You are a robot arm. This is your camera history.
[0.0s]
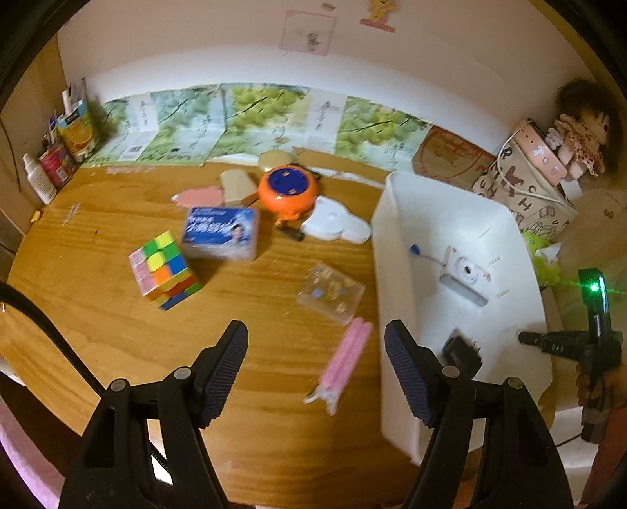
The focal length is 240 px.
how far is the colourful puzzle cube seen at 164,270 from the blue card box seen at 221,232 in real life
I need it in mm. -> 78
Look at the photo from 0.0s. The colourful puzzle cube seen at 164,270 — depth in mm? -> 202
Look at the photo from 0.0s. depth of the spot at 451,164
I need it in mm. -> 412
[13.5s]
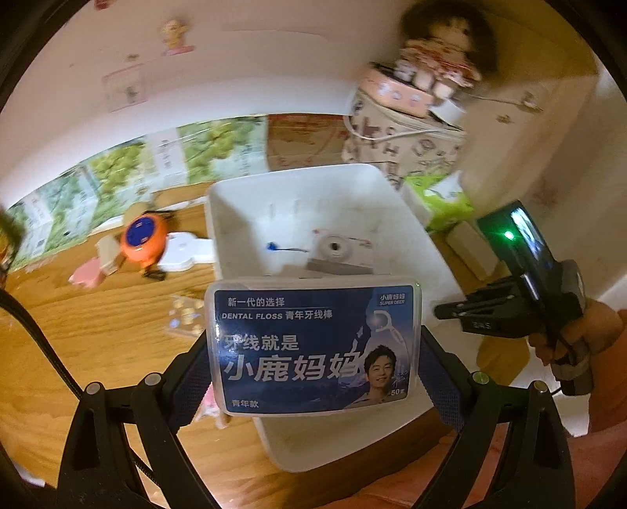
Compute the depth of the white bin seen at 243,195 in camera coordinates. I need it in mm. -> 304
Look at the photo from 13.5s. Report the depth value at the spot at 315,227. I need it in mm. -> 365
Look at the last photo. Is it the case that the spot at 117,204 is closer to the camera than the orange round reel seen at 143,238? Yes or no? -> No.
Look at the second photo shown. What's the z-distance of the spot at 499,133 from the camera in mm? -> 286
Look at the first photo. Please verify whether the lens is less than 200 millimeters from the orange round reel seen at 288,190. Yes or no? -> No.
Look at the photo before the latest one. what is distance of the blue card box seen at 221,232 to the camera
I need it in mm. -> 254
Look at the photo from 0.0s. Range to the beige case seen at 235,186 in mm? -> 302
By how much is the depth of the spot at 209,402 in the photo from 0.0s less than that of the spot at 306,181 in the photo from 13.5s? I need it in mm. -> 261
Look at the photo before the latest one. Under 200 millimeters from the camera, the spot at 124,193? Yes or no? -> No.
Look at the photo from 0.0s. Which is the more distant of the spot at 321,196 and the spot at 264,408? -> spot at 321,196
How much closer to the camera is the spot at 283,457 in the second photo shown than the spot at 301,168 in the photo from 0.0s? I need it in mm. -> 177
